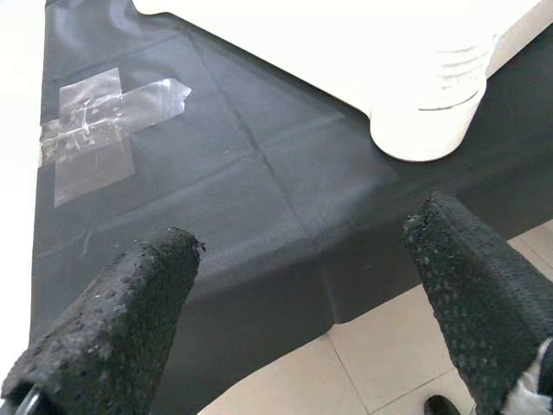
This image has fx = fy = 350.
[INFO] the surface at (375, 244) range from camera: 19.2 cm
[INFO] estimated depth of the surface at (174, 184): 22.0 cm
[INFO] the surface at (163, 147) depth value: 24.2 cm
[INFO] depth offset the surface at (373, 289) relative to the surface at (461, 335): 14.4 cm
[INFO] camera range to the surface at (257, 289): 18.4 cm
[INFO] Euclidean the surface at (174, 184)–the surface at (461, 335): 18.4 cm
[INFO] range the surface at (257, 289) to the surface at (163, 147): 12.4 cm
